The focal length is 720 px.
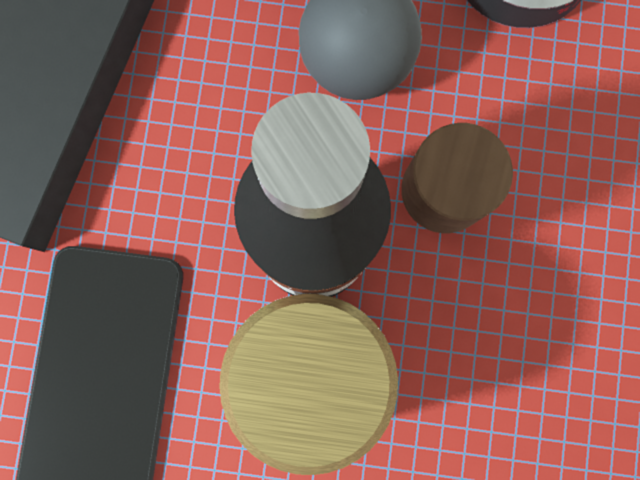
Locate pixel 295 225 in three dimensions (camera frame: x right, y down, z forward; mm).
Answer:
(-7, -4, 215)

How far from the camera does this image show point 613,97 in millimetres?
423

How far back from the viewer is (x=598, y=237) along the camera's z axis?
413mm

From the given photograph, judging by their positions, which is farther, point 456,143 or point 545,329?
point 545,329

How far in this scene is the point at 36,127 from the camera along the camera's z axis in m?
0.385

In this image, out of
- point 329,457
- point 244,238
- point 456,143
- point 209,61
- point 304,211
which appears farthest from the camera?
point 209,61

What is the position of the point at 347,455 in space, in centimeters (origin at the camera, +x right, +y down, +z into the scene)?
(1.1, 8.7, 29.1)

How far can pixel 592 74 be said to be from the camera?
0.424m

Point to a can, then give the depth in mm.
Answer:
(308, 384), 294 mm

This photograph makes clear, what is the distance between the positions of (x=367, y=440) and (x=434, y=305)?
132mm

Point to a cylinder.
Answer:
(456,178)

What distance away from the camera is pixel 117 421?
39.1cm

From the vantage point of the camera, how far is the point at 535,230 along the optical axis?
1.355ft

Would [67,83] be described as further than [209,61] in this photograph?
No

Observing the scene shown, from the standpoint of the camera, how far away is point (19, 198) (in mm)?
380

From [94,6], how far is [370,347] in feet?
0.801

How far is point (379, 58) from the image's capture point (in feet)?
1.195

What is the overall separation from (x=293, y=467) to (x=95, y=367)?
15.4cm

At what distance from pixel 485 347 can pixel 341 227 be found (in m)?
0.204
